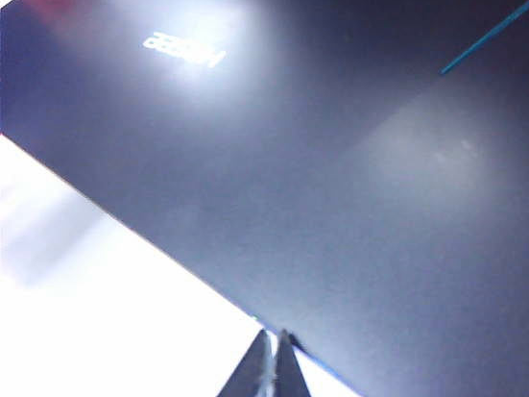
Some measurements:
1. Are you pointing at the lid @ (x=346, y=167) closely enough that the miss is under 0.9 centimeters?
No.
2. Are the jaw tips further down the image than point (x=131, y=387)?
No.
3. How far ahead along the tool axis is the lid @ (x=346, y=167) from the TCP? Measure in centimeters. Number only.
5.4
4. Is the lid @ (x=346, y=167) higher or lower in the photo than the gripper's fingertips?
Higher.
